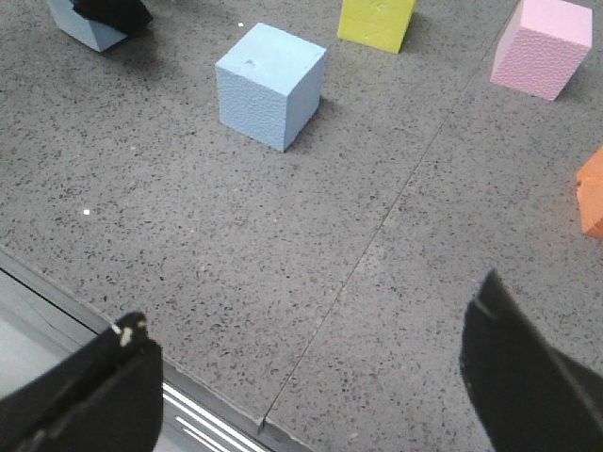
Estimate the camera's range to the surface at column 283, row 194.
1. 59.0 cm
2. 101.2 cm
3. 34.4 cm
3.
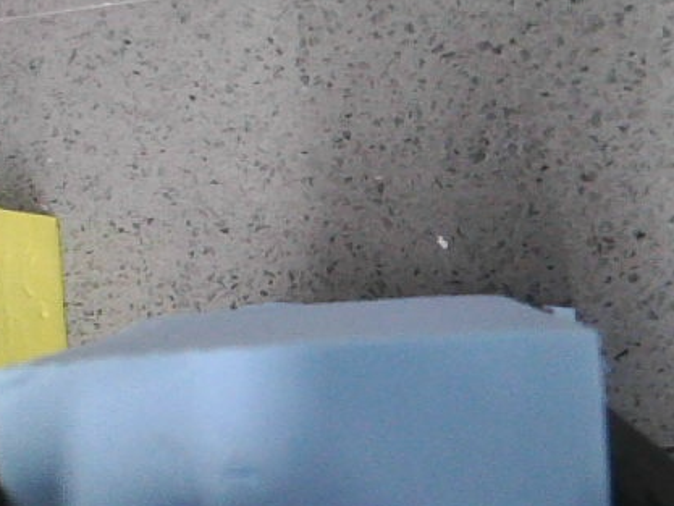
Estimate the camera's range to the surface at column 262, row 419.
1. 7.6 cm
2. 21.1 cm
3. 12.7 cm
1.
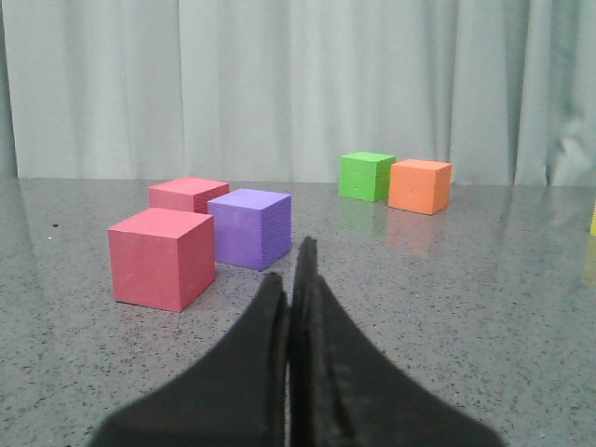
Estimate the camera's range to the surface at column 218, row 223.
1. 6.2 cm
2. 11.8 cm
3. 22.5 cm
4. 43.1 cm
4.
